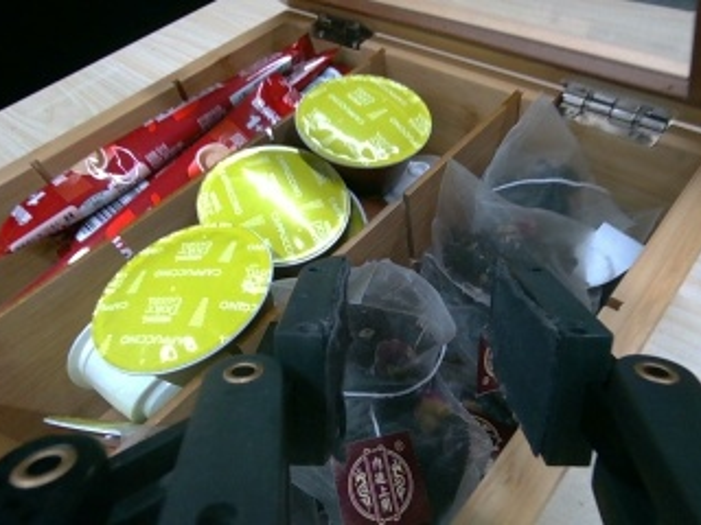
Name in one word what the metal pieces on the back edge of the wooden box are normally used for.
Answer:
Hinging
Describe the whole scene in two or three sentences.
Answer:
A wooden box with several compartments sits on a pale wood-grain surface, holding red stick packets, green-lidded cappuccino capsules and mesh tea bags. Two black gripper fingers reach in from the bottom of the view, over the tea bags. The top left corner of the background is dark.
How far is the point at (75, 250) beyond the tea bag at (397, 329) as seen from the camera? Use mm.
Answer:
Roughly 52 mm.
What's the 3D distance the point at (115, 202) to the tea bag at (397, 329)? Use mm.
Answer:
Roughly 126 mm.
Which is the more faraway one, the point at (618, 460) or the point at (572, 112)?
Answer:
The point at (572, 112).
how far away is the point at (677, 313) from the point at (16, 372)
Use mm.
Answer:
Roughly 248 mm.
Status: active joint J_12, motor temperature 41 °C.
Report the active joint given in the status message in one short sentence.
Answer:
The active joint is J_12.
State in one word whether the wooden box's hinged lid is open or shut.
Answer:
Open
